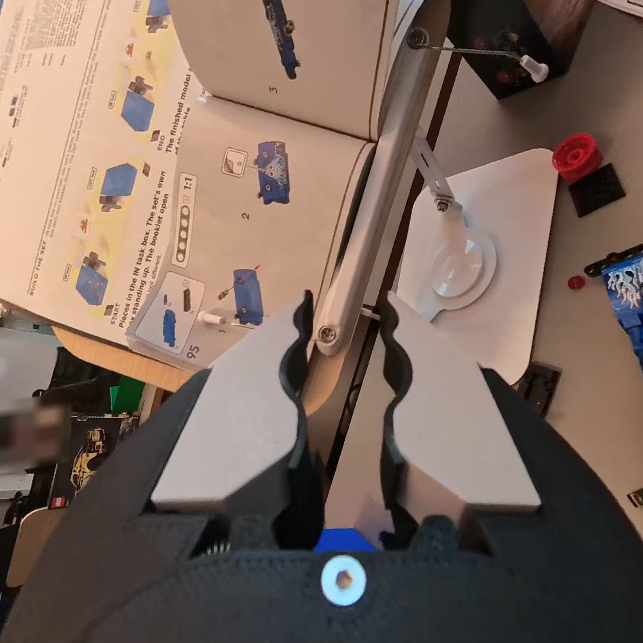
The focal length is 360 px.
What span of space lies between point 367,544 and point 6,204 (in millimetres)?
470

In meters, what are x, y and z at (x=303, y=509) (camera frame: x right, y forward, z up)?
(-0.018, 0.379, -0.203)

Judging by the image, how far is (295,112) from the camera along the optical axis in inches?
9.16

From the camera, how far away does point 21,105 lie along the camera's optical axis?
33.2 centimetres

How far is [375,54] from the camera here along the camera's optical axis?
0.192 meters

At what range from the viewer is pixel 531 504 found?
0.193 ft

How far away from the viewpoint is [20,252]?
12.15 inches

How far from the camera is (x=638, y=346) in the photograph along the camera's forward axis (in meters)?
0.184

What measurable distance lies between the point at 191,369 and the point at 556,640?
253 mm

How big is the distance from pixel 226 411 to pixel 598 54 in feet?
1.390

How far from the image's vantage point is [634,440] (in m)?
0.221

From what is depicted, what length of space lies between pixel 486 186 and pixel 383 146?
0.193 metres

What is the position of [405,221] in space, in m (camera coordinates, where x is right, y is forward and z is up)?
(0.110, 0.455, 0.127)

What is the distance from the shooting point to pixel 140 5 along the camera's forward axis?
0.915 ft

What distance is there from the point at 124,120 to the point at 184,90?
5.1 centimetres

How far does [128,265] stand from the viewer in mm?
276

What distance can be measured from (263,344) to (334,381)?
0.492 feet

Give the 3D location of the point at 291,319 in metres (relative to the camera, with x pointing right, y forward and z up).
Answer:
(-0.009, 0.116, 0.000)
